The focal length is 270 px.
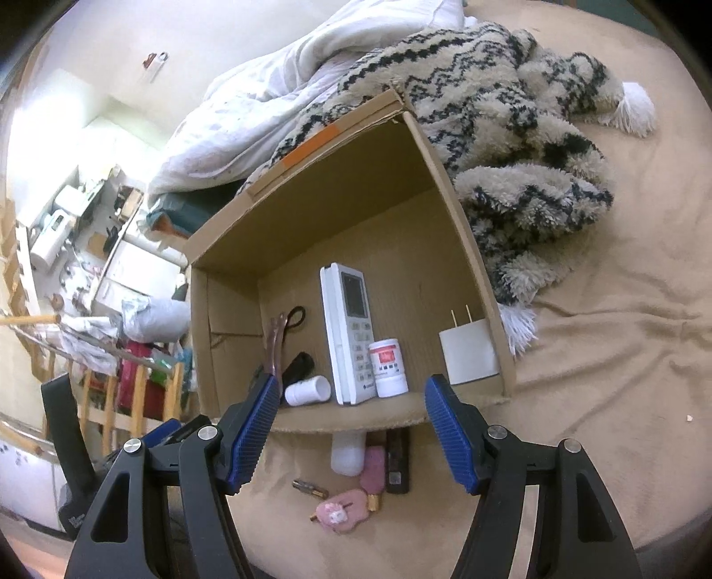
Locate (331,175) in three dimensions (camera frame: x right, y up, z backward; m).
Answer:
(-0.018, 0.107, -0.199)

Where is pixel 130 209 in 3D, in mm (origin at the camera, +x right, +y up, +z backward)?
(-2430, 1087, -2084)

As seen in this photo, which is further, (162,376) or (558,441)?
(162,376)

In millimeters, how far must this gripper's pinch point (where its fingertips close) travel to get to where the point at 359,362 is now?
97

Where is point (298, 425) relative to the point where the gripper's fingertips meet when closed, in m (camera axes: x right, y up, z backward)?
(-0.041, -0.047, -0.054)

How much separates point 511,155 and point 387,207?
13.3 cm

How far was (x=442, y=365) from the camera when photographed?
21.5 centimetres

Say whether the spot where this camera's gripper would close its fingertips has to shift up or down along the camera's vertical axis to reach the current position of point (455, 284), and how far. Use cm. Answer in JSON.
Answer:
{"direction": "up", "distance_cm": 5.7}

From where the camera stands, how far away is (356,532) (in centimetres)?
19.3

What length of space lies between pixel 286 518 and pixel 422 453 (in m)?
0.18

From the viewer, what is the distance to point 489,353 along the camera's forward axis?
177mm

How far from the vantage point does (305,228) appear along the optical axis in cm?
27.1

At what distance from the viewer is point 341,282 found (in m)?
0.23

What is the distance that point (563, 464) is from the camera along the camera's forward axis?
0.05m

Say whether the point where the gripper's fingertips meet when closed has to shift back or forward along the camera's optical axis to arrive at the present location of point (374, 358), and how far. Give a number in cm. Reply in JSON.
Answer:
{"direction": "forward", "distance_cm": 9.7}

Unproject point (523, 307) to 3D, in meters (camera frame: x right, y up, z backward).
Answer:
(0.133, 0.001, -0.187)

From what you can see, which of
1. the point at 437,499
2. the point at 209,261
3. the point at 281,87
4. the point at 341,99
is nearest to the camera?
the point at 437,499

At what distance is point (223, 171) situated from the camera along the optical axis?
50.1 cm

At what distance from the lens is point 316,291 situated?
0.992 feet

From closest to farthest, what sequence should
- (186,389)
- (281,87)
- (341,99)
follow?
(341,99) → (281,87) → (186,389)

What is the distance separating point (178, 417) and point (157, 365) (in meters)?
0.33

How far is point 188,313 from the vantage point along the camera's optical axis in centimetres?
185.0

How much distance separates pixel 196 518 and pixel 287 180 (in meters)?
0.21

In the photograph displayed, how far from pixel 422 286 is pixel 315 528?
0.879 ft

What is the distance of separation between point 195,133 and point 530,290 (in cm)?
81.5

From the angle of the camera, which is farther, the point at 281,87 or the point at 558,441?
the point at 281,87

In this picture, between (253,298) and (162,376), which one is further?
(162,376)
